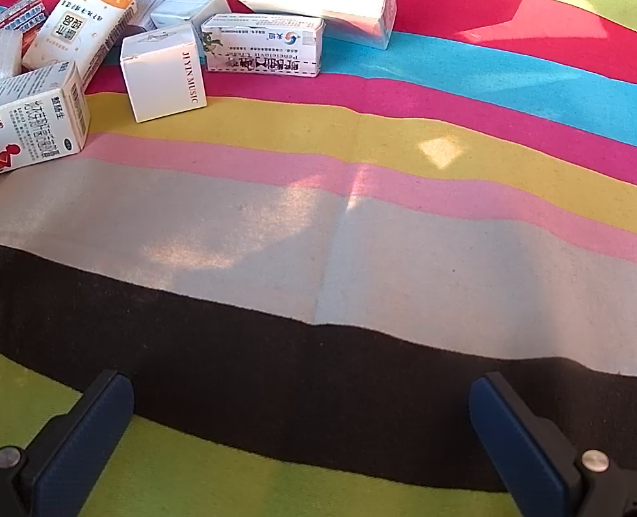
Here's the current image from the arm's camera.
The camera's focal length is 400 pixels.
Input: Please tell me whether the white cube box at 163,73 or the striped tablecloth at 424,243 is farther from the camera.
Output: The white cube box
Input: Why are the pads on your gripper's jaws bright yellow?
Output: They aren't yellow; the pads on my gripper's jaws are dark blue.
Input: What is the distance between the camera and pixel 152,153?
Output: 18.9 centimeters
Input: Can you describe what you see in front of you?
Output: A cloth with wide, colourful stripes fills most of my view, with patches of bright light falling on it. A group of small printed boxes is gathered toward the upper left. The two dark jaws of my gripper show at the bottom corners.
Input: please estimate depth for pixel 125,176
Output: 17.9 centimeters
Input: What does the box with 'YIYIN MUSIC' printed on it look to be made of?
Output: It looks like it's made of thin cardboard.
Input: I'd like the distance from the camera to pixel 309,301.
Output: 14.3 centimeters
